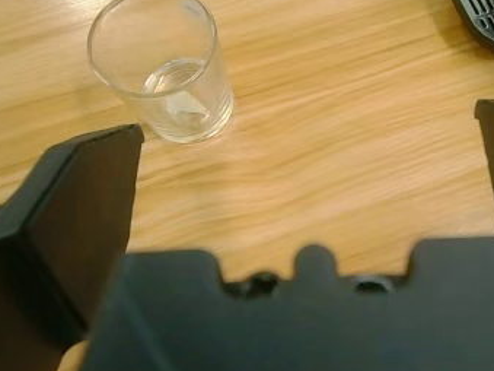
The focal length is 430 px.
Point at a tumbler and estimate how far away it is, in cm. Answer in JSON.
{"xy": [161, 64], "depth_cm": 31.5}
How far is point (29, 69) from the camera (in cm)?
32.8
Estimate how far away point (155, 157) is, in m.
0.308
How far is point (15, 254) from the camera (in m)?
0.073
